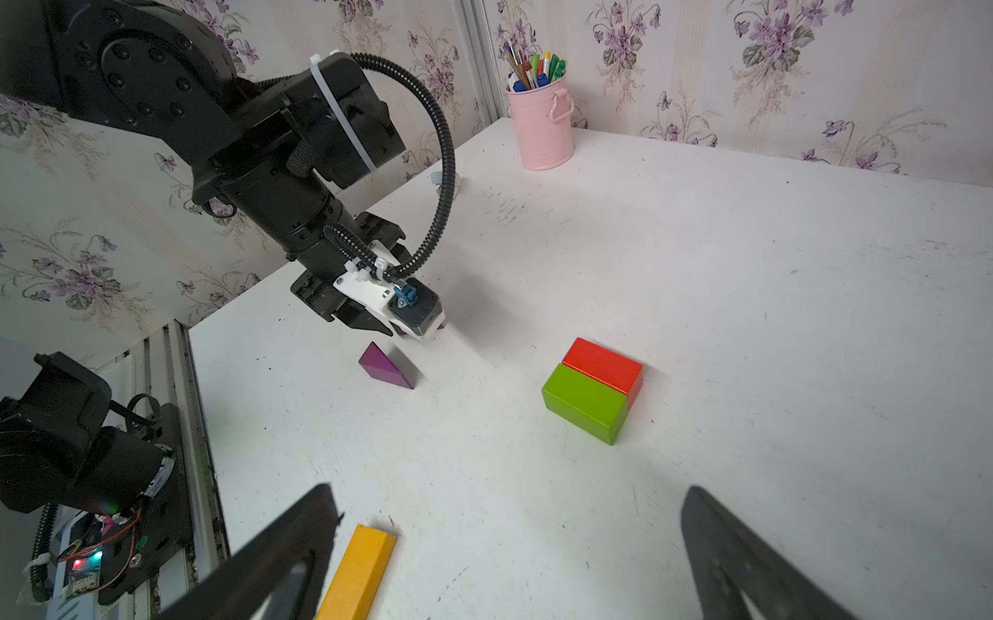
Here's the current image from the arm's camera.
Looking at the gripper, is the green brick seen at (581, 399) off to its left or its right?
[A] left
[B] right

[B]

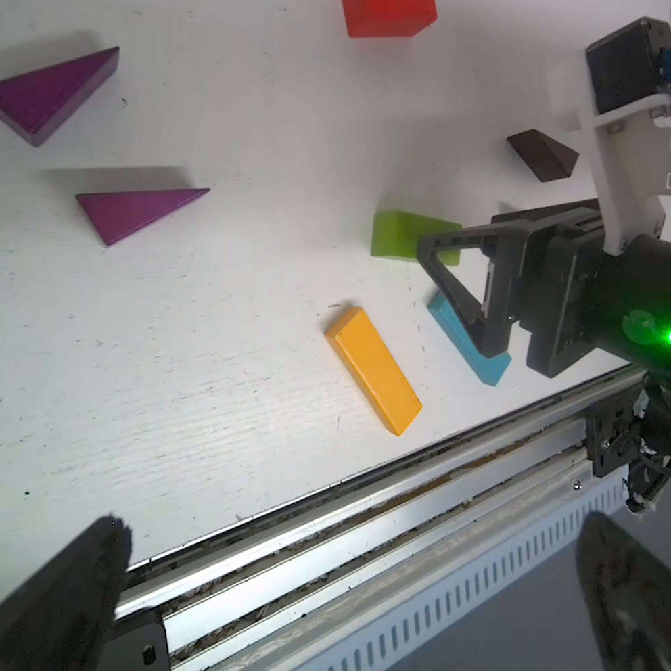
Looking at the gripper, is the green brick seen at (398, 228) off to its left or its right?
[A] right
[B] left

[A]

